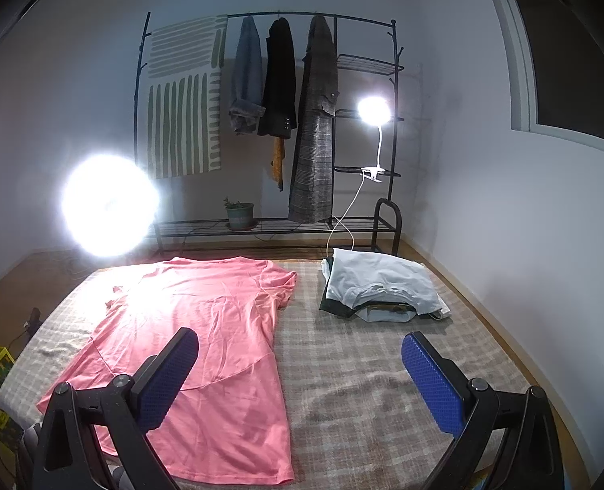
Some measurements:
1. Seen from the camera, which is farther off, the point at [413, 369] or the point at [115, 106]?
the point at [115, 106]
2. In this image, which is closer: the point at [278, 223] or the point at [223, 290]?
the point at [223, 290]
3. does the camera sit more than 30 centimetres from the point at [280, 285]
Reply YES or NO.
YES
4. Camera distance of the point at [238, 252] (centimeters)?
146.5 centimetres
